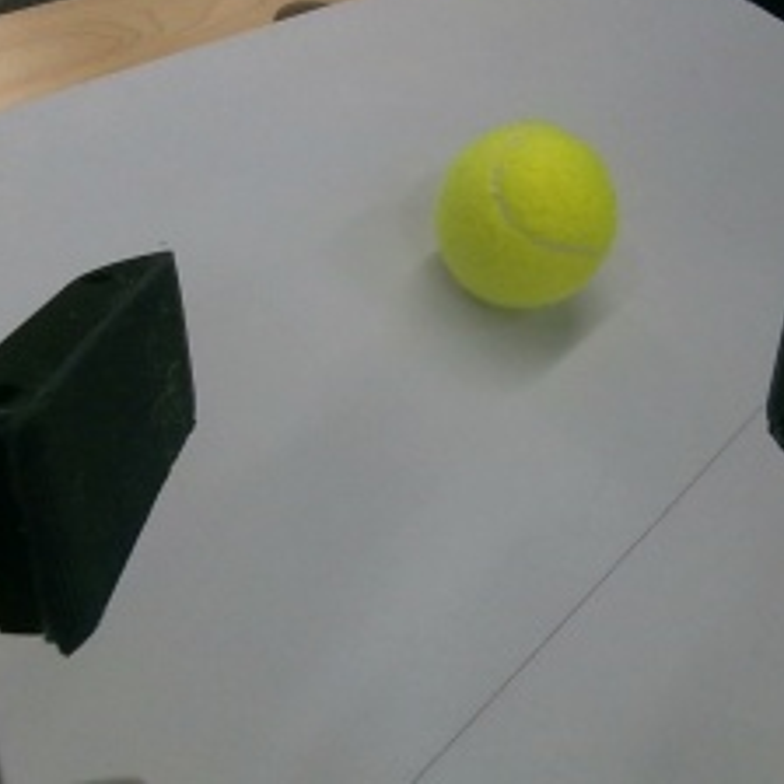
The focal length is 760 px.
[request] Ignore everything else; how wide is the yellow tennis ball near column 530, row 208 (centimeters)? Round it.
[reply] 6cm or so.
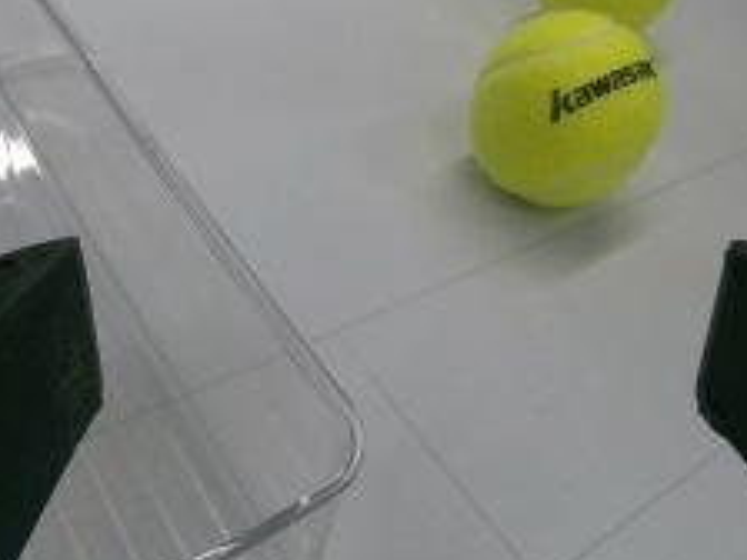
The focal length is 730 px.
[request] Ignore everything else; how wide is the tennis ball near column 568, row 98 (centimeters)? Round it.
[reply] 6cm or so.
